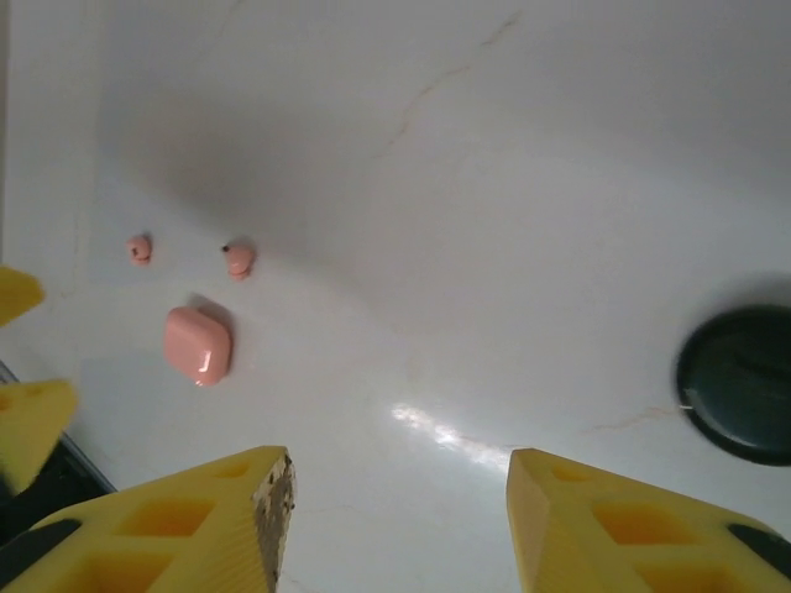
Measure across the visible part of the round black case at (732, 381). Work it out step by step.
Real span ≈ 4.6 cm
Endpoints: (732, 309), (732, 454)
Span in the image = 454 − 309 = 145 px
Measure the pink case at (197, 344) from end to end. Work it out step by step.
Real span ≈ 4.6 cm
Endpoints: (194, 382), (201, 313)
Span in the image = √((201 − 194)² + (382 − 313)²) = 69 px
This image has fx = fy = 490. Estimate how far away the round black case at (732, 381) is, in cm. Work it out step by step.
Distance from the camera = focal length × real span ÷ span in the image = 490 × 4.6 ÷ 145 = 15.5 cm
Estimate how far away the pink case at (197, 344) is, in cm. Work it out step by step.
Distance from the camera = focal length × real span ÷ span in the image = 490 × 4.6 ÷ 69 = 32.7 cm
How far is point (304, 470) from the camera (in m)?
0.291
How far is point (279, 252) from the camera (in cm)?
29.2
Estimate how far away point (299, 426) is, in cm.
29.2
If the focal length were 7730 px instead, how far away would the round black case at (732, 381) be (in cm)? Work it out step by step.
Distance from the camera = focal length × real span ÷ span in the image = 7730 × 4.6 ÷ 145 = 245.2 cm
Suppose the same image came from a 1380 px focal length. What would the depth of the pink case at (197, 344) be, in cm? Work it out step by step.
Distance from the camera = focal length × real span ÷ span in the image = 1380 × 4.6 ÷ 69 = 92.0 cm
